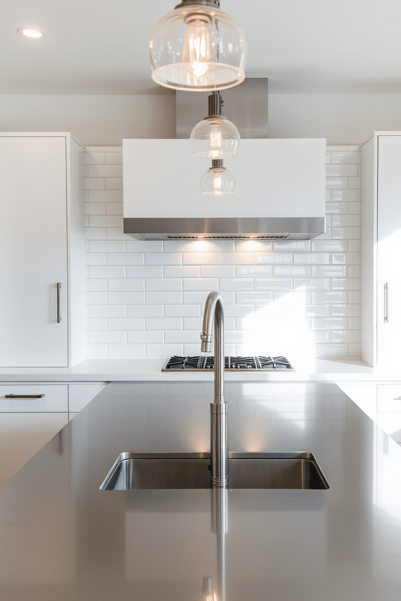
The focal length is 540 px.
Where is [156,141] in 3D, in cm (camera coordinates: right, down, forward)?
(-25, -92, 315)

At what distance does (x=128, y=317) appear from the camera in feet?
12.1

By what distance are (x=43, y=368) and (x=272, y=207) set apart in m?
1.65

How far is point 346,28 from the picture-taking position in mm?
2687

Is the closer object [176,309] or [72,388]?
[72,388]

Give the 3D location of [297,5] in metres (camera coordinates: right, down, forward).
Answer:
(0.44, -1.35, 2.47)

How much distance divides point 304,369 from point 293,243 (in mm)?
888

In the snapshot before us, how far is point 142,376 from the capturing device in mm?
3088

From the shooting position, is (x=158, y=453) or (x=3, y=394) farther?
(x=3, y=394)

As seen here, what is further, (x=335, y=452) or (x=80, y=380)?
(x=80, y=380)

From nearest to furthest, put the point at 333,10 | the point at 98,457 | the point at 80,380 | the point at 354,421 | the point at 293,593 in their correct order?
the point at 293,593
the point at 98,457
the point at 354,421
the point at 333,10
the point at 80,380

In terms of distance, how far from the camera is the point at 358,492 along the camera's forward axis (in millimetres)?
1202

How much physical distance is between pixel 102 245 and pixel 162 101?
3.48 ft

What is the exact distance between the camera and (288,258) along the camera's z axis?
3.64m

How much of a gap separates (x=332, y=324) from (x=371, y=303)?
398 millimetres

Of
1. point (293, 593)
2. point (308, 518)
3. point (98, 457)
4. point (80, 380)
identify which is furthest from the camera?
point (80, 380)

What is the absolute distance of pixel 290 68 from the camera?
324 centimetres

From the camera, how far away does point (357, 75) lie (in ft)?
10.9

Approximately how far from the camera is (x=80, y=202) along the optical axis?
3536mm

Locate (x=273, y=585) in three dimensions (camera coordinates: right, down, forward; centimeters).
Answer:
(11, 43, 82)

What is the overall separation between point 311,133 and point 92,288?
1.82 metres

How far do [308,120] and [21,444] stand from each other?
2756 millimetres

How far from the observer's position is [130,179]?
10.4 ft
